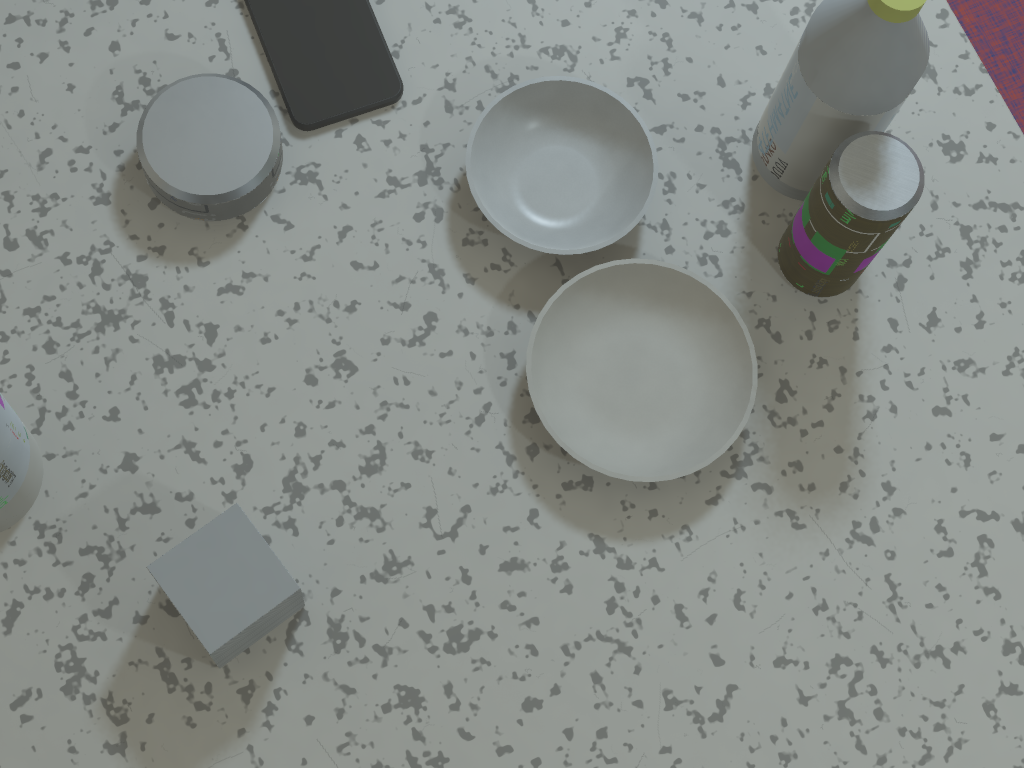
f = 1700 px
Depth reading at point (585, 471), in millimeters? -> 1005 millimetres
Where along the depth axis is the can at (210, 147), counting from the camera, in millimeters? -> 1008 millimetres
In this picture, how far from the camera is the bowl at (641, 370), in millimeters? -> 1022 millimetres
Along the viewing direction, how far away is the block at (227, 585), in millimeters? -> 911 millimetres
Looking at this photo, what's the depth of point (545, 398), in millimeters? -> 996 millimetres
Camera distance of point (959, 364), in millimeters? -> 1043 millimetres
